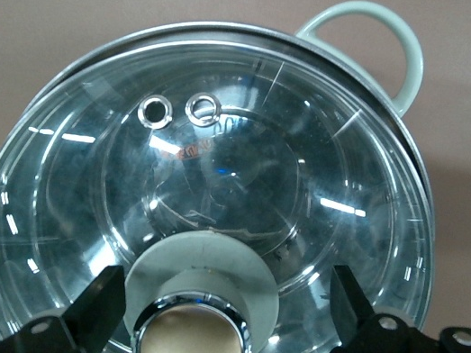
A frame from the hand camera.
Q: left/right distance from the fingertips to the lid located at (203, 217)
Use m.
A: Should be 0.016 m to the left.
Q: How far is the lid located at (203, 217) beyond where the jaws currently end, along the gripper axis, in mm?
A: Approx. 28 mm.
